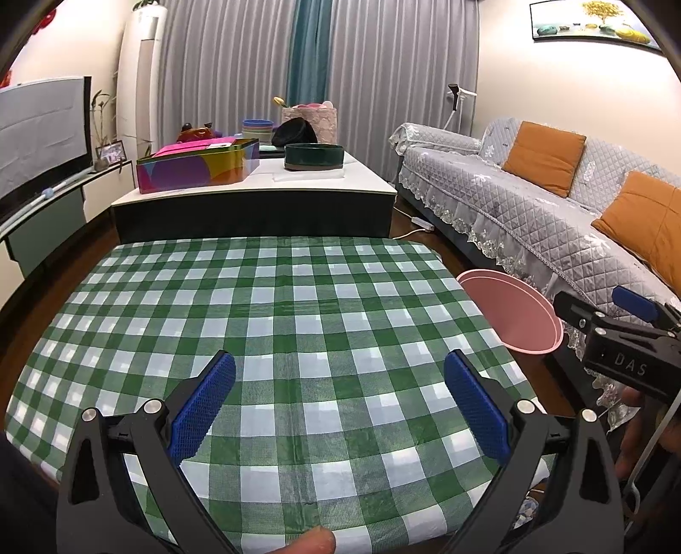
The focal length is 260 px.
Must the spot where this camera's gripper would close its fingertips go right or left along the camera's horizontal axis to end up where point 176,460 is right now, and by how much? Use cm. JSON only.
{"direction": "left", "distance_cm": 4.8}

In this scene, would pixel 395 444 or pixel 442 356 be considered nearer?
pixel 395 444

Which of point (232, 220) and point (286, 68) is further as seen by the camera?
point (286, 68)

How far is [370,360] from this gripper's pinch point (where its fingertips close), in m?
0.154

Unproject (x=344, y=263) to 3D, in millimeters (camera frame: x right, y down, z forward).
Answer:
(6, -24, 435)

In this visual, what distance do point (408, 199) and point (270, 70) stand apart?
62.30 inches

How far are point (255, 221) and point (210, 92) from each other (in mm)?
2107

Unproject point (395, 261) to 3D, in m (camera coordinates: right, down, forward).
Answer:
(0.097, -0.030, 0.456)

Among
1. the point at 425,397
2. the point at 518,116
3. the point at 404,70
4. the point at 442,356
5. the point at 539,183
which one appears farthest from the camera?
the point at 404,70

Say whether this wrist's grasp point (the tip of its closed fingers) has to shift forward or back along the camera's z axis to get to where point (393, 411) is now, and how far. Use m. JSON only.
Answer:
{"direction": "forward", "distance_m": 0.088}

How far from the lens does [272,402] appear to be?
21.8 cm

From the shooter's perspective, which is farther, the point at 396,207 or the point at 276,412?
the point at 396,207

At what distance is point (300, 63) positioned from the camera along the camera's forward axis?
159.0cm

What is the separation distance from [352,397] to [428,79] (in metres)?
2.619

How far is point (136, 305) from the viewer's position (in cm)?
29.5

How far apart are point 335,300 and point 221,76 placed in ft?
7.680

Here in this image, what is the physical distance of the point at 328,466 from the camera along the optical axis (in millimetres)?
172

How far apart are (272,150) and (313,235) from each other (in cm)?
47.8

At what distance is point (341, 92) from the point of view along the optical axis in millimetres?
1840

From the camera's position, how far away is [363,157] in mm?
2202

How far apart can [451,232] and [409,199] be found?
574 mm

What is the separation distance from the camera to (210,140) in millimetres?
498

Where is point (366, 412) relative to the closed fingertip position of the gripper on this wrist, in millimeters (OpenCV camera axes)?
(24, 89, 87)

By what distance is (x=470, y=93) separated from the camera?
5.419 feet

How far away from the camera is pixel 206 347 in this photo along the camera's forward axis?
0.854 feet

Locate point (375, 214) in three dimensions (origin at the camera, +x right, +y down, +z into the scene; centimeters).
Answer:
(6.6, -12.1, 48.6)

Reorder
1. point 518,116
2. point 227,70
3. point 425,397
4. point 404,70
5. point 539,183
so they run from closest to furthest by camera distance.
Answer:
point 425,397, point 539,183, point 518,116, point 227,70, point 404,70
